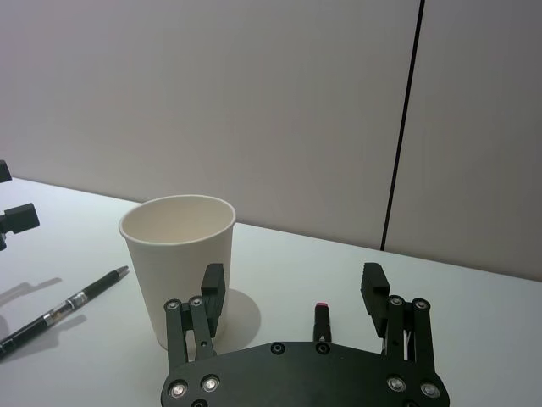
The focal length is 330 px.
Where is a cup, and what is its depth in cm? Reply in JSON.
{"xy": [175, 235], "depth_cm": 29.4}
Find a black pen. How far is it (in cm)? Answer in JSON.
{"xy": [106, 281], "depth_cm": 35.2}
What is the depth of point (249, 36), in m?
0.40
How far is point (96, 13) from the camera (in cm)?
45.5
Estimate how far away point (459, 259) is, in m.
0.41
